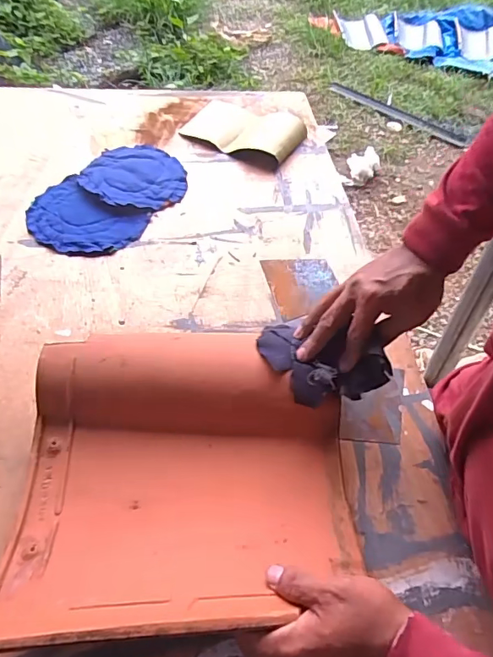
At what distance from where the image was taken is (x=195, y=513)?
45.7 centimetres

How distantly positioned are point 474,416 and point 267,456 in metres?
0.22

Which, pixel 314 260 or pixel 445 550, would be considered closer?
pixel 445 550

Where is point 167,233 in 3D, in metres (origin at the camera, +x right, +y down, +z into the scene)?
(-0.117, -0.142, 0.697)

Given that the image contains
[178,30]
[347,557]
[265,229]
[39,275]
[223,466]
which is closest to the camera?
[347,557]

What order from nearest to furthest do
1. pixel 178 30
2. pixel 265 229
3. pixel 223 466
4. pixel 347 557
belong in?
1. pixel 347 557
2. pixel 223 466
3. pixel 265 229
4. pixel 178 30

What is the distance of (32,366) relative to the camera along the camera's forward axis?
22.03 inches

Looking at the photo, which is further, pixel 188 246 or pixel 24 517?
pixel 188 246

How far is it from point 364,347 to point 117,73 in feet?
7.84

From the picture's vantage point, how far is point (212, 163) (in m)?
0.80

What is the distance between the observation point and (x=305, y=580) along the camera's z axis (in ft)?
1.26

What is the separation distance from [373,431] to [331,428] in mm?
57

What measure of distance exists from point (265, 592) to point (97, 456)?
0.681ft

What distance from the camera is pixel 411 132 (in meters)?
2.19

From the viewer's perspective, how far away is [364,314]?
0.48 metres

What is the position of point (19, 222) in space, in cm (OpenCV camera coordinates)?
(-33.4, -15.7, 68.9)

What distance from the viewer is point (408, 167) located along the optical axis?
204.9cm

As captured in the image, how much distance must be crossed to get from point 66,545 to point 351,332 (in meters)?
0.34

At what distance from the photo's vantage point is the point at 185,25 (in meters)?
2.43

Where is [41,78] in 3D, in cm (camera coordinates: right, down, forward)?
(-97.0, -119.0, 219.8)

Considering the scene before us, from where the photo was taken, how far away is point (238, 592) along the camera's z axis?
398 mm

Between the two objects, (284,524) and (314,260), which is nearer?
(284,524)

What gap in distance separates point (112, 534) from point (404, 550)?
28.2 centimetres
